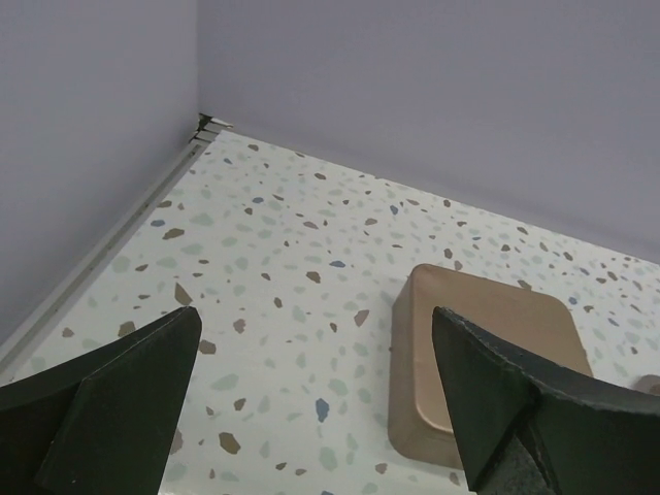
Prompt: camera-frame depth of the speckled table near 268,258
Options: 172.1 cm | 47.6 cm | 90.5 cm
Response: 47.6 cm

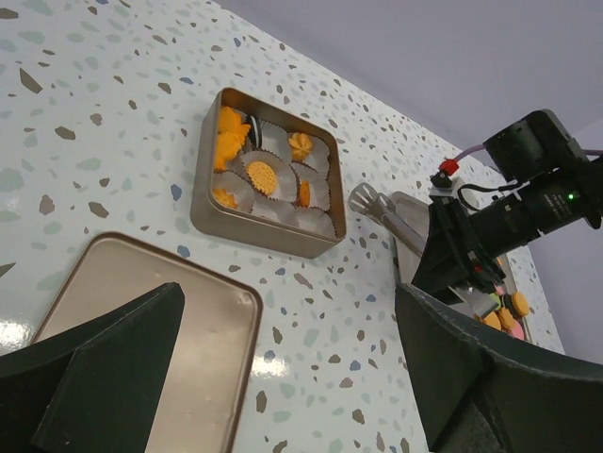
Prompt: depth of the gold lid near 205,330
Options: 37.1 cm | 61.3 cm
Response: 37.1 cm

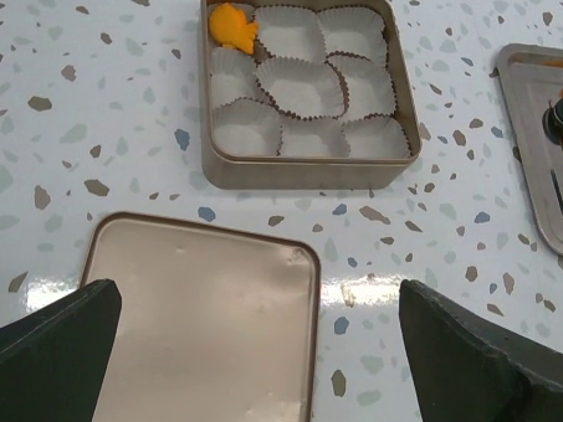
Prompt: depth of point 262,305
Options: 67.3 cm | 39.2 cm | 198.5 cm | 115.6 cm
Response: 39.2 cm

